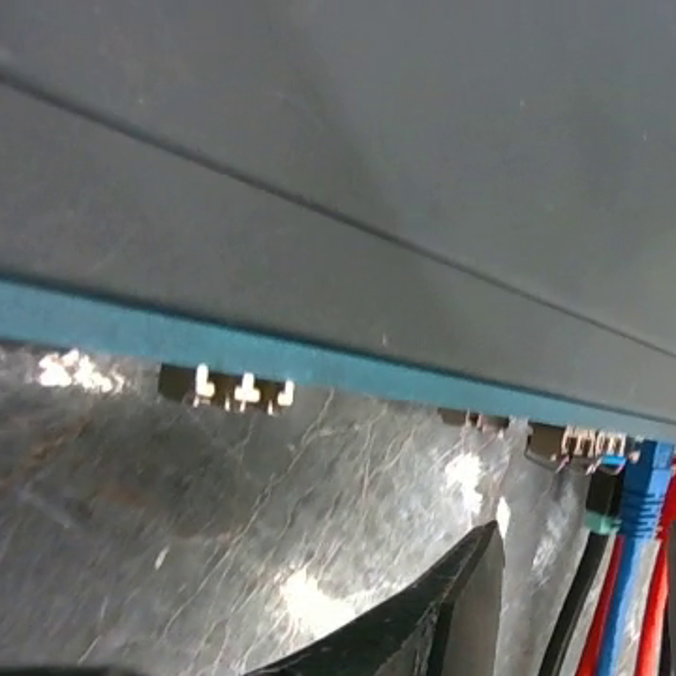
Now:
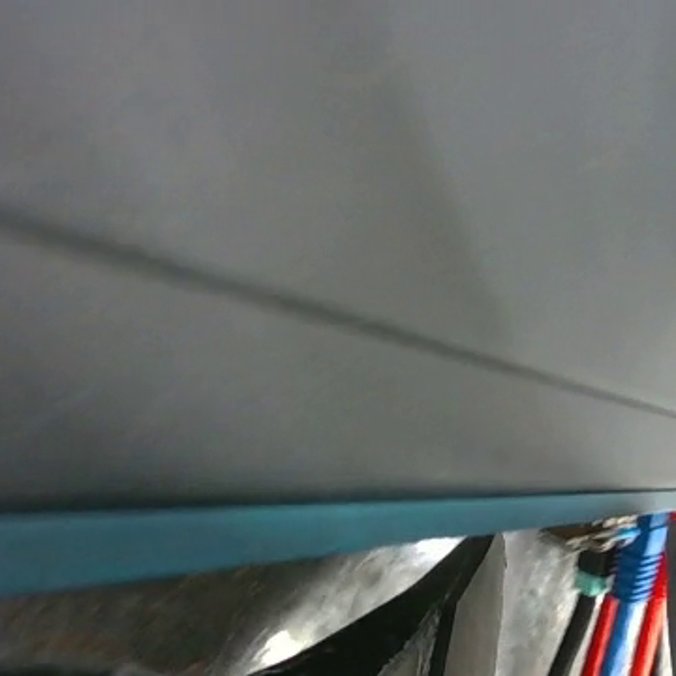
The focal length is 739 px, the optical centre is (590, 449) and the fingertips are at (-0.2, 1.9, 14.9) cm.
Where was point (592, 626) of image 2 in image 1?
[602, 565]
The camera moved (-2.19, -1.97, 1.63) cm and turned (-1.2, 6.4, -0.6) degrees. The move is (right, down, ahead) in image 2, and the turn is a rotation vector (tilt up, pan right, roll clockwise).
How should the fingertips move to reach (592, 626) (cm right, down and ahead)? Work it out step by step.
In image 1: (602, 565)
Lens distortion: small
Corrected for the turn = (602, 565) rotated by (1.2, -6.4, 0.6) degrees = (518, 549)
Shift in y = 549 − 626 = -77 px
Pixels from centre = 549 − 449 = 100 px
Depth = (focal length × move down − pixels from centre × move ahead) / shift = (739 × (-1.97) − 100 × 1.63) / (-77) = (-1455.83 − 163) / (-77) = -1618.83 / (-77) = 21.0 cm
Right of the camera = (x − centre x) × depth / focal length = (592 − 590) × 21.0 / 739 = 0.1 cm
Down from the camera = (y − centre y) × depth / focal length = (626 − 449) × 21.0 / 739 = 5.0 cm
From the fingertips = (right, down, depth) − fingertips = (0.1, 5.0, 21.0) − (-0.2, 1.9, 14.9) = (0.3, 3.1, 6.1) cm
Is that point where the fingertips would close? no
